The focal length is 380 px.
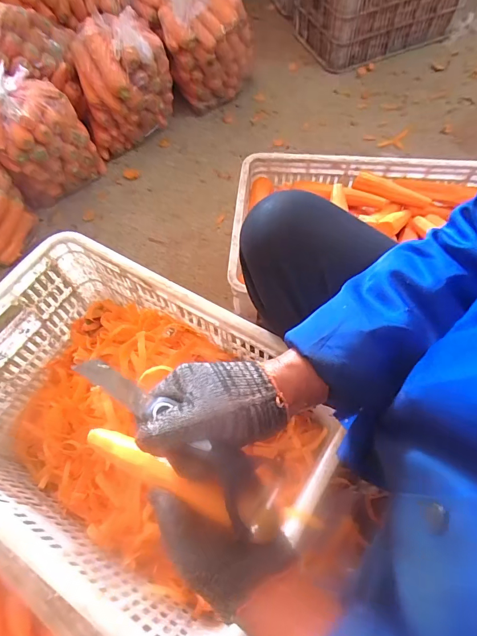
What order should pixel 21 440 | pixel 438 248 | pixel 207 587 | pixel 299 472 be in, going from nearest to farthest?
1. pixel 207 587
2. pixel 438 248
3. pixel 299 472
4. pixel 21 440

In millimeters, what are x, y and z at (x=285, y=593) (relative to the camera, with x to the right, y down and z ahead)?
(35, 205, 274)

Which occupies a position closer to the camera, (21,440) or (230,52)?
(21,440)

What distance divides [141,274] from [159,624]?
508mm

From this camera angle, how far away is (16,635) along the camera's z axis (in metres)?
0.50

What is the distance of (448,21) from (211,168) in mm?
1057

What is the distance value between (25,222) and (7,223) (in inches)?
1.78

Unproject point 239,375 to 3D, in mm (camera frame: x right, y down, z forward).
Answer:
(0, 48, 310)

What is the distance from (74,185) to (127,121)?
0.27m

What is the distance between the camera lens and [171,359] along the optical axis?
0.66 metres

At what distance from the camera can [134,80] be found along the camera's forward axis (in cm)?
113.2

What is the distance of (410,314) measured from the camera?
320 mm

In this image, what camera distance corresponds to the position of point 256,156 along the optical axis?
838mm

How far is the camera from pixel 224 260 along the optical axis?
1037 mm

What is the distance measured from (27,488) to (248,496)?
54.7 cm

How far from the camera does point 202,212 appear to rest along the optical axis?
1151mm

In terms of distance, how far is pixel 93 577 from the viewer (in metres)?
0.48

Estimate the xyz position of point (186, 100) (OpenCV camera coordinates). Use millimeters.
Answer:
(-185, -746, 1366)

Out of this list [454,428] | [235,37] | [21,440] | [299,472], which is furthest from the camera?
[235,37]

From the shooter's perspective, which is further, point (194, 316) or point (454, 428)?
point (194, 316)

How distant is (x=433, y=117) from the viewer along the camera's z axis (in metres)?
1.29

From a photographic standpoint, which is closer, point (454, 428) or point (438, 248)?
point (454, 428)

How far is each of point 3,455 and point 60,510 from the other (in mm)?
189
